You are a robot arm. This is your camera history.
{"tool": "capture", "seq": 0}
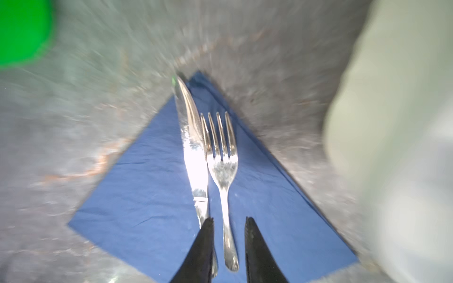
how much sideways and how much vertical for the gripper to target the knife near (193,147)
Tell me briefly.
2.4 cm left and 2.9 cm up.
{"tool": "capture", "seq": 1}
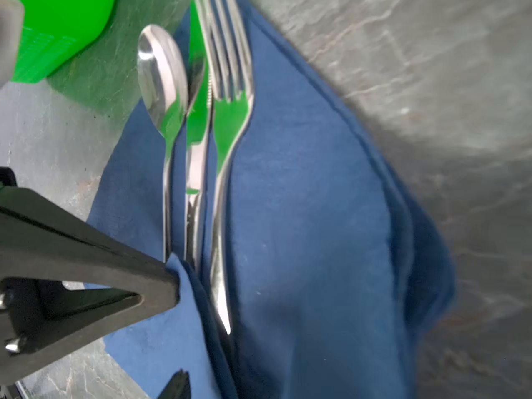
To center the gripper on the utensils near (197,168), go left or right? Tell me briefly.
left
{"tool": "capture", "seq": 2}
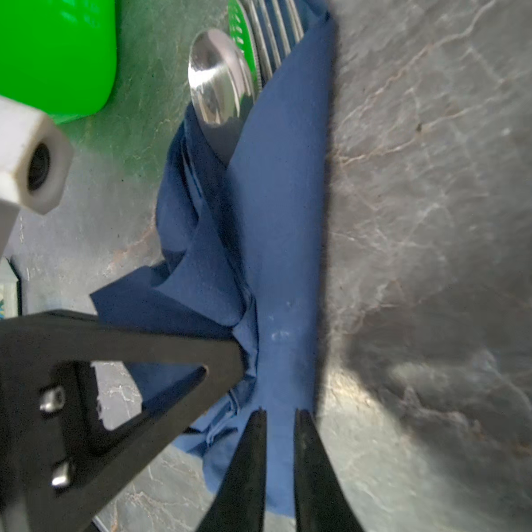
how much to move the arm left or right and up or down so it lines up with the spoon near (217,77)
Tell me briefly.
2.4 cm left and 9.4 cm up, then it's aligned.
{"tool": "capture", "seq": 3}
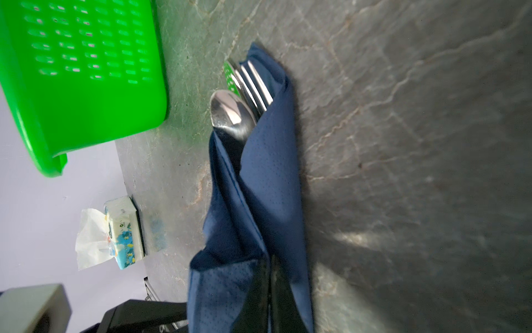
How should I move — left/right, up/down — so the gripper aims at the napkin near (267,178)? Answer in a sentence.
Move 0.1 cm right and 3.9 cm up.
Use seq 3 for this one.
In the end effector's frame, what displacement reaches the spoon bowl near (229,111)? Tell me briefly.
Should be 2.2 cm left, 6.2 cm up and 4.9 cm forward.
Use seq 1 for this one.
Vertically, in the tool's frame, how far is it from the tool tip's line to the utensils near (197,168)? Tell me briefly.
Target offset 5.2 cm up.
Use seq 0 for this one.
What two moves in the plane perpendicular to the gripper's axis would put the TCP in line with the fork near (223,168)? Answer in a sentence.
You'd go 0.3 cm left and 1.3 cm up.
